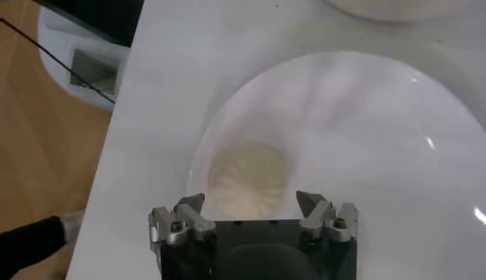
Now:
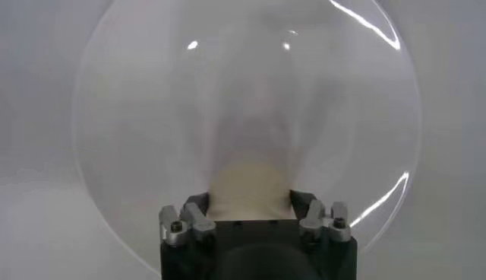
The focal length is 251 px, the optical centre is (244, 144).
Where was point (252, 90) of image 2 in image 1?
[341, 180]
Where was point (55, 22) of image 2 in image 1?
[188, 82]
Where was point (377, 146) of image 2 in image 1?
[449, 262]
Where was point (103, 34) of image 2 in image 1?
[230, 108]
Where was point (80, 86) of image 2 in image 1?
[201, 147]
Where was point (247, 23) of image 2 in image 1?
[352, 120]
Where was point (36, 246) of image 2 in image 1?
[133, 261]
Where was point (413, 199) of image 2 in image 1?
out of view
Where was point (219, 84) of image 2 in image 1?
[313, 167]
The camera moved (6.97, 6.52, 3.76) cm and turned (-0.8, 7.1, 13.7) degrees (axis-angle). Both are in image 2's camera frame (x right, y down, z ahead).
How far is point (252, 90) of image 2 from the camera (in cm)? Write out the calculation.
Match in image 1: (341, 180)
Lens distortion: small
With the camera's turn undone = (341, 180) rotated by (0.8, -7.1, -13.7) degrees = (312, 156)
Shift in y = 156 - 90 = 66 px
Pixels from centre = 156 - 144 = 12 px
Depth = (focal length * move down - pixels from centre * move ahead) / shift = (251 * 6.52 - 12 * 3.76) / 66 = (1636.52 - 45.12) / 66 = 1591.4 / 66 = 24.1 cm
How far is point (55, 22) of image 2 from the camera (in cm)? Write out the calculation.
Match in image 1: (188, 82)
Lens distortion: small
With the camera's turn undone = (188, 82) rotated by (0.8, -7.1, -13.7) degrees = (140, 95)
Shift in x = 140 - 55 = 85 px
Pixels from centre = 140 - 244 = -104 px
Depth = (focal length * move right - pixels from centre * move ahead) / shift = (251 * 6.97 - (-104) * 3.76) / 85 = (1749.47 - (-391.04)) / 85 = 2140.51 / 85 = 25.2 cm
